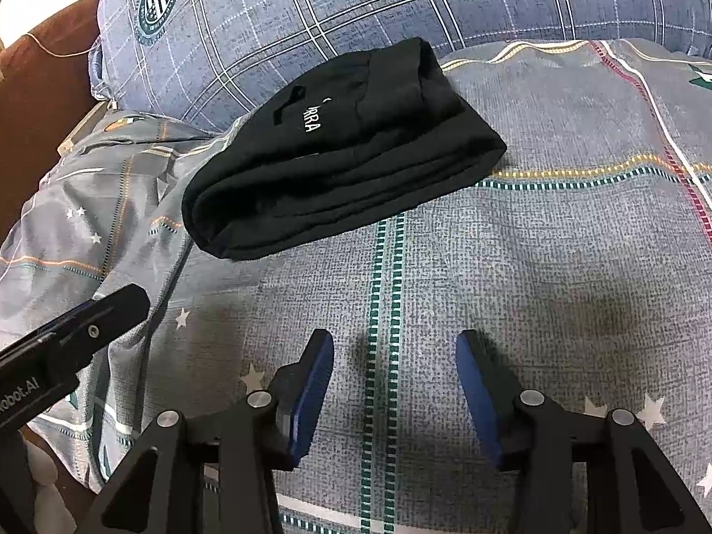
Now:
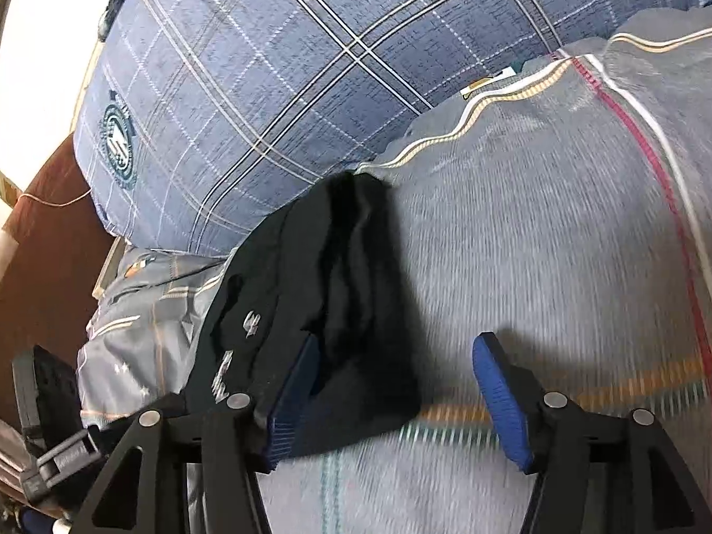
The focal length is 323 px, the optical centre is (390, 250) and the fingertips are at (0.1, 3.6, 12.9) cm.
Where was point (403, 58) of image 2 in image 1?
[461, 6]
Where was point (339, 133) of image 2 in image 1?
[387, 42]
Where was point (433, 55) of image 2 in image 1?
[484, 13]
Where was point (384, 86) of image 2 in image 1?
[439, 20]
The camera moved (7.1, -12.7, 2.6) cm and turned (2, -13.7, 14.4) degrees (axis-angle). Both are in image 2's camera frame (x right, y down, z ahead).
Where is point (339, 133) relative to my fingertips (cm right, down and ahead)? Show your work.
Match in image 1: (387, 42)
Lens distortion: too large to triangulate
Depth by eye: about 33.0 cm
Right of the camera: about -5.5 cm
Down from the camera: about -12.7 cm
From the fingertips = (right, down, depth) - fingertips = (-5.5, -12.7, 33.0) - (0.1, 3.6, 12.9) = (-5.6, -16.3, 20.1) cm
If I closed now, would that point be between the fingertips? no
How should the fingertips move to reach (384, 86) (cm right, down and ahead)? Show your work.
Match in image 1: (439, 20)
Lens distortion: significant, but it mostly cancels in the depth
Without the rotation = (439, 20) rotated by (-2, 13.7, -14.4) degrees = (459, 12)
Disparity in x = 459 - 384 = 75 px
Pixels from centre = 459 - 390 = 69 px
Depth = (focal length * move right - pixels from centre * move ahead) / disparity = (323 * 7.1 - 69 * 2.6) / 75 = (2293.3 - 179.4) / 75 = 2113.9 / 75 = 28.2 cm
Right of the camera: about -0.6 cm
Down from the camera: about -15.8 cm
From the fingertips = (right, down, depth) - fingertips = (-0.6, -15.8, 28.2) - (0.1, 3.6, 12.9) = (-0.7, -19.4, 15.3) cm
If I closed now, would that point be between the fingertips? no
